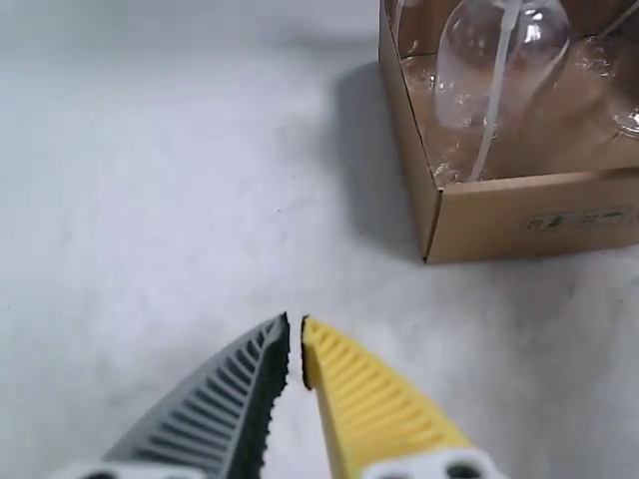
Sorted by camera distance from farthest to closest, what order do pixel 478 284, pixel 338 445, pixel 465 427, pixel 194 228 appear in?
1. pixel 194 228
2. pixel 478 284
3. pixel 465 427
4. pixel 338 445

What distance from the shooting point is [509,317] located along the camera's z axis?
19.0 centimetres

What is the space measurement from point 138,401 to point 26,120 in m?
0.218

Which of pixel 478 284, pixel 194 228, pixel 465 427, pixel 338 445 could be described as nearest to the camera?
pixel 338 445

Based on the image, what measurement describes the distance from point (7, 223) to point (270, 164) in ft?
0.487

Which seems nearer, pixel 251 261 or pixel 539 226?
pixel 539 226

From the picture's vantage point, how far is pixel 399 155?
24.6 cm

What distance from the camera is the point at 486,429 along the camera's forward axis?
0.551ft

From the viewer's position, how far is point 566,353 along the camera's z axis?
18.0cm

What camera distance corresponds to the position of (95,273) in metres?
0.225

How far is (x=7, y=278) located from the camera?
9.01 inches

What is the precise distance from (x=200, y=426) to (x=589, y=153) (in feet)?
0.758

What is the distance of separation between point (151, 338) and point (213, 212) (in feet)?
0.236

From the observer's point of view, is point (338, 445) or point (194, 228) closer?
point (338, 445)

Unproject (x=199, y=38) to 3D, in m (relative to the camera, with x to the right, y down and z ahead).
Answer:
(-0.088, -0.147, 0.327)

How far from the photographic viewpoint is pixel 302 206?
0.234 metres

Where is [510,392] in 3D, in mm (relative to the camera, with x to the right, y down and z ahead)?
(73, 58, 174)

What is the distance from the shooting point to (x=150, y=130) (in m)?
0.280

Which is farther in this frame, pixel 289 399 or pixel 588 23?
pixel 588 23

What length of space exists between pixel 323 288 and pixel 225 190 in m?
0.083

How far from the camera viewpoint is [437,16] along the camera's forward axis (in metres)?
0.261

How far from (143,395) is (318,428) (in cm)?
7.5

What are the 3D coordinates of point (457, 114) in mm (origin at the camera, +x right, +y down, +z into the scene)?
(73, -68, 240)
